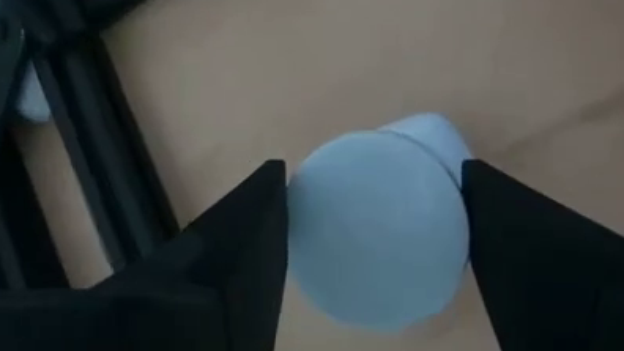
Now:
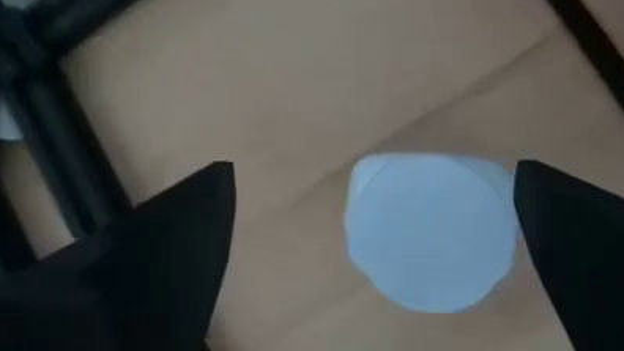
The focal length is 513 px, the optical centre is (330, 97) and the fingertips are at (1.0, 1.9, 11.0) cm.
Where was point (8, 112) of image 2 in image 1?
[39, 83]
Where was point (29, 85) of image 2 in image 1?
[65, 55]
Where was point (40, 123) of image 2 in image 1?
[73, 99]
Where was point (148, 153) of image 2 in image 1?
[191, 146]
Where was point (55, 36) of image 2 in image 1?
[98, 2]
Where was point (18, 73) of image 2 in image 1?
[54, 40]
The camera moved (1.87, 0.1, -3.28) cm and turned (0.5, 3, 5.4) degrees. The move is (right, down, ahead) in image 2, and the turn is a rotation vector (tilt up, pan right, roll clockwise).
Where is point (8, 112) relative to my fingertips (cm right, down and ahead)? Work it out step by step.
Match in image 1: (39, 83)
Lens distortion: small
Without the rotation = (39, 83) rotated by (-0.5, -3, -5.4) degrees = (3, 117)
Disparity in x = 3 - 8 = -5 px, too small to triangulate
Depth by eye ~ 21.0 cm
Right of the camera = (x - centre x) * depth / focal length = (8 - 330) * 21.0 / 513 = -13.2 cm
Down from the camera = (y - centre y) * depth / focal length = (112 - 97) * 21.0 / 513 = 0.6 cm
From the fingertips = (right, down, depth) - fingertips = (-13.2, 0.6, 21.0) - (1.0, 1.9, 11.0) = (-14.2, -1.3, 10.0) cm
Between the fingers? no
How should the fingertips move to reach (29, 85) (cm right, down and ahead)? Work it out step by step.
Match in image 1: (65, 55)
Lens distortion: small
Without the rotation = (65, 55) rotated by (-0.5, -3, -5.4) degrees = (27, 85)
Disparity in x = 27 - 29 = -2 px, too small to triangulate
Depth by eye ~ 21.0 cm
Right of the camera ~ -12.5 cm
Down from the camera ~ -0.5 cm
From the fingertips = (right, down, depth) - fingertips = (-12.5, -0.5, 21.0) - (1.0, 1.9, 11.0) = (-13.5, -2.4, 10.0) cm
Between the fingers? no
